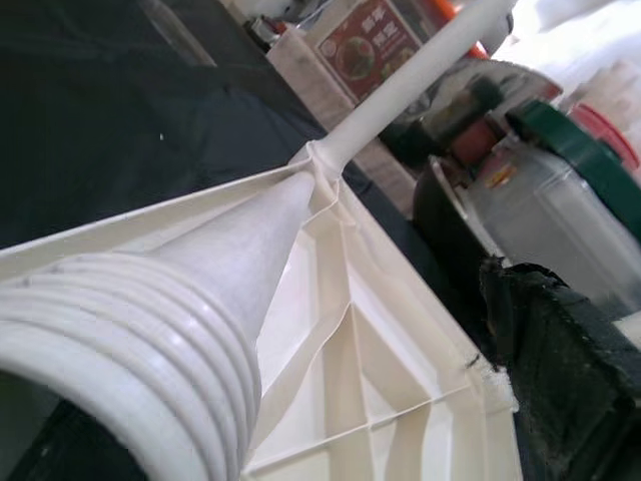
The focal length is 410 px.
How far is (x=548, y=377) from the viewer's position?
75 millimetres

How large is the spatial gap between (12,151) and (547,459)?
9.88 inches

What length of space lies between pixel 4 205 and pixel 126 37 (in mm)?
235

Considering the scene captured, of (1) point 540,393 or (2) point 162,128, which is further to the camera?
(2) point 162,128

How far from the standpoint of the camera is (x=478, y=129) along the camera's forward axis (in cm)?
96.2

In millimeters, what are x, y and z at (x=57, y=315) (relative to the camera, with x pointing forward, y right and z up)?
(68, -45, -13)

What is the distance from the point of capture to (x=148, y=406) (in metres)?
0.06

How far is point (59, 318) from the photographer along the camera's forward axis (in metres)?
0.07

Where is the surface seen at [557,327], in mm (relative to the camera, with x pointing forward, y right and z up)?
(72, 43, -16)

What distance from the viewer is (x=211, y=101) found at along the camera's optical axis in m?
0.40

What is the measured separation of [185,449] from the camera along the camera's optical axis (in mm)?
61

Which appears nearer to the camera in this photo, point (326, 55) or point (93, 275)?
point (93, 275)

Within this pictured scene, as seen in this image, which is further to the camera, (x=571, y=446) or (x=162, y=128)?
(x=162, y=128)

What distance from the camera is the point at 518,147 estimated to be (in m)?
0.74

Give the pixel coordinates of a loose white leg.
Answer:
(231, 252)

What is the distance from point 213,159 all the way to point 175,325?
11.31 inches

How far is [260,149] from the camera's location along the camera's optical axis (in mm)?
421

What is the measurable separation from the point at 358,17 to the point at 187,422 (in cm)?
99.9
